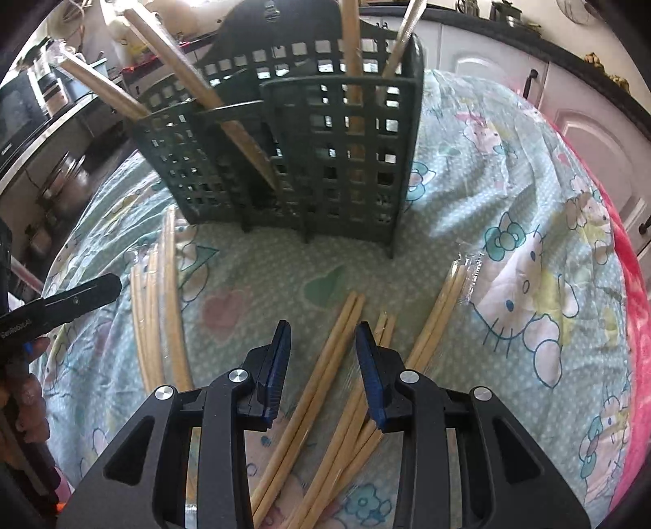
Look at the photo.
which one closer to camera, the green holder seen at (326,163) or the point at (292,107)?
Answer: point at (292,107)
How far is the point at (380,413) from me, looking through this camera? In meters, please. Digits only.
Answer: 0.066
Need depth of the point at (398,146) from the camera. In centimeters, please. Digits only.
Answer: 9.3
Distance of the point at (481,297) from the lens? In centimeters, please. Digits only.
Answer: 12.8
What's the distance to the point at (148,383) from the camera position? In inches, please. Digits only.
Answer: 4.7
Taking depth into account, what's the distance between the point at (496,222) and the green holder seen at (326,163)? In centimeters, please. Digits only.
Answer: 13.5
